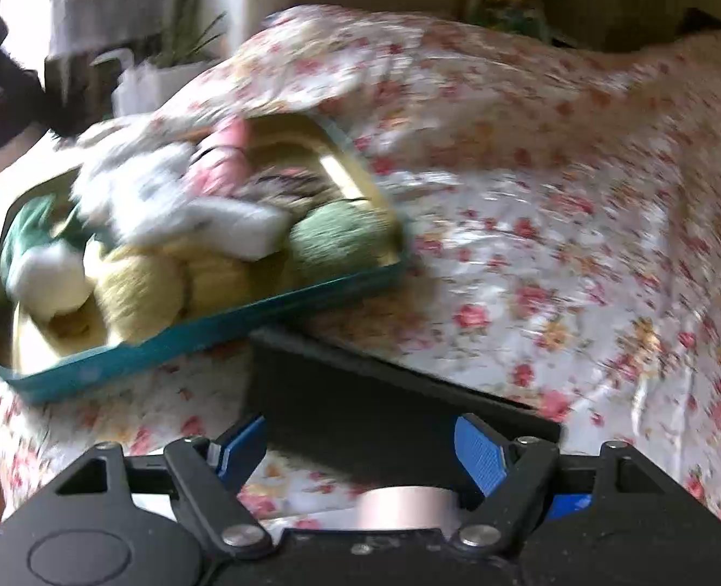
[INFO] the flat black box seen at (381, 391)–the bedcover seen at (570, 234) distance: 25.1 centimeters
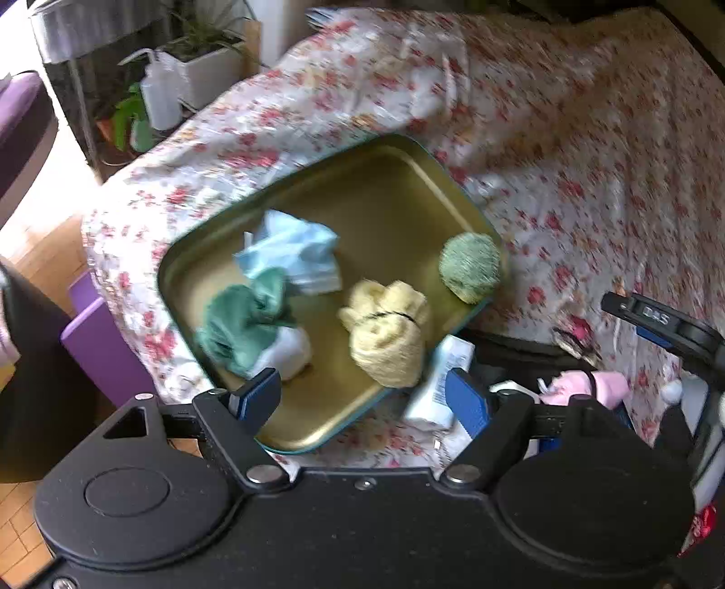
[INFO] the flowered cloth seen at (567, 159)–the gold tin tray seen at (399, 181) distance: 30.6 centimeters
